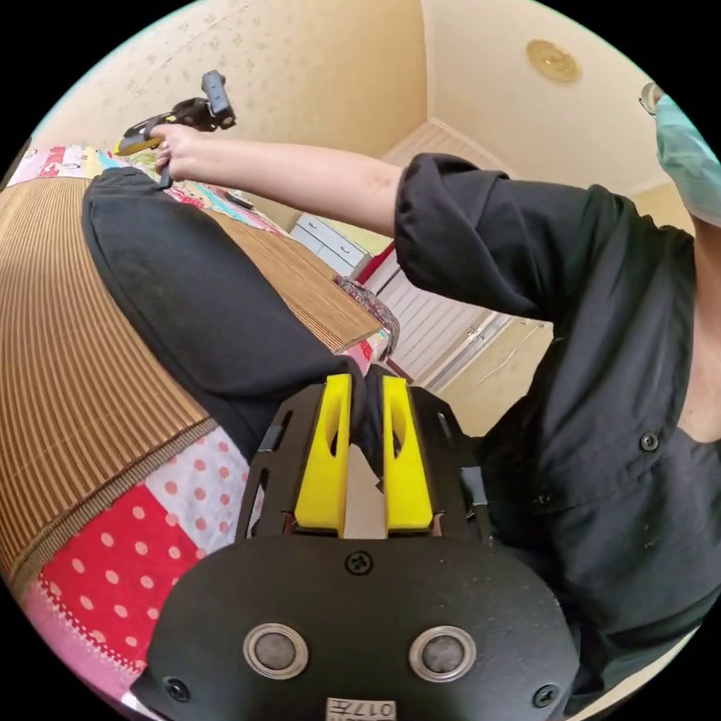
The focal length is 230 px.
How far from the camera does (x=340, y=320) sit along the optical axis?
0.738 meters

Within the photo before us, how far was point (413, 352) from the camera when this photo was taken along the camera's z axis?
2993 millimetres

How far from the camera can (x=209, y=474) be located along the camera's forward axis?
5.92 inches

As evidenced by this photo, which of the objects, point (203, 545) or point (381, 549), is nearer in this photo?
point (381, 549)

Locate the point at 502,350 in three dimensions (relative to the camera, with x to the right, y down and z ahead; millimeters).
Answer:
(1051, -90, 1535)

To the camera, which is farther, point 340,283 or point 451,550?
point 340,283

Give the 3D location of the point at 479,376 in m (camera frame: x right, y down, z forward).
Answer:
(0.882, 0.105, 1.573)

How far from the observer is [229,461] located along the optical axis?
174 mm

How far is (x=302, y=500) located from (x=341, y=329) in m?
0.636

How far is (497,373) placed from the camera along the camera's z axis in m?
1.367

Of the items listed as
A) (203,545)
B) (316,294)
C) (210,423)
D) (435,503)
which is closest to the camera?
(435,503)

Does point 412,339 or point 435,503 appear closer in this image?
point 435,503

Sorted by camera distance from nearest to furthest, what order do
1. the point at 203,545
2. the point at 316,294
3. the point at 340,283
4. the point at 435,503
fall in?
the point at 435,503
the point at 203,545
the point at 316,294
the point at 340,283

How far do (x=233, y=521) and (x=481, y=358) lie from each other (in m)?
1.996

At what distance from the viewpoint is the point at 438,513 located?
0.190 feet

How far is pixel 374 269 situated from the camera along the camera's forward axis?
276.4 centimetres

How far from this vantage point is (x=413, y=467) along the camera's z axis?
0.238ft

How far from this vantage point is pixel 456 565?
3.9 cm

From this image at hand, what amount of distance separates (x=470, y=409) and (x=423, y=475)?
4.909 feet

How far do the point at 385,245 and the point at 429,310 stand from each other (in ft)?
3.149

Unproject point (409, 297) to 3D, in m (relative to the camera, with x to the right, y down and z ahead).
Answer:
(0.608, -0.785, 2.805)

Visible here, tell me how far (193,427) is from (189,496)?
2.31 inches

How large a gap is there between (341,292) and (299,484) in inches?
44.04
